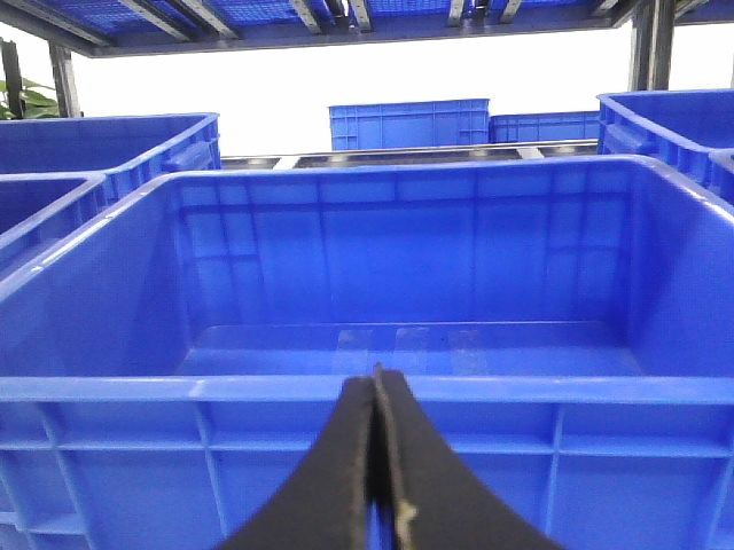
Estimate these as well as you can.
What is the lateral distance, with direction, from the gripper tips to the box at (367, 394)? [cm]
0.2 left
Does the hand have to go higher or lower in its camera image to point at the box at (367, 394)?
up
